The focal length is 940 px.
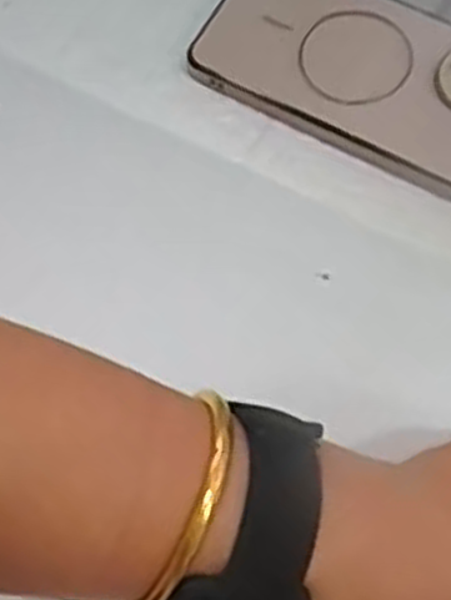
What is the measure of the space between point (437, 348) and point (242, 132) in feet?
0.433

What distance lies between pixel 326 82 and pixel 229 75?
44mm

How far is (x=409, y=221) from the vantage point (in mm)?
416

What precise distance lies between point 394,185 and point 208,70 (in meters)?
0.100

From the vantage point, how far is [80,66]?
0.440 metres

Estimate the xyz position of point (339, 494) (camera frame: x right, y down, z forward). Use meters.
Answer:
(0.030, 0.051, 0.246)

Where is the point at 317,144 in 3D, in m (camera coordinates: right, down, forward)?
(0.041, -0.070, 0.434)

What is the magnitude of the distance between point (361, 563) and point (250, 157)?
0.231m

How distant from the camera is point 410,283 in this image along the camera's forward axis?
0.399 meters

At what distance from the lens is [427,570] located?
0.250m

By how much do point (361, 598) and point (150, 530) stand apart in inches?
2.35

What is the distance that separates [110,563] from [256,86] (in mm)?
273

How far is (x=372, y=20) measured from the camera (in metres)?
0.443

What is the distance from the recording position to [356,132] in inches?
17.15

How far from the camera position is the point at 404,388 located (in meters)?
0.375

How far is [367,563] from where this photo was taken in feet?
0.789

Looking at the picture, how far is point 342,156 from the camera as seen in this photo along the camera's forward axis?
1.416 ft

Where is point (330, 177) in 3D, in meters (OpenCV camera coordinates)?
(0.046, -0.053, 0.425)
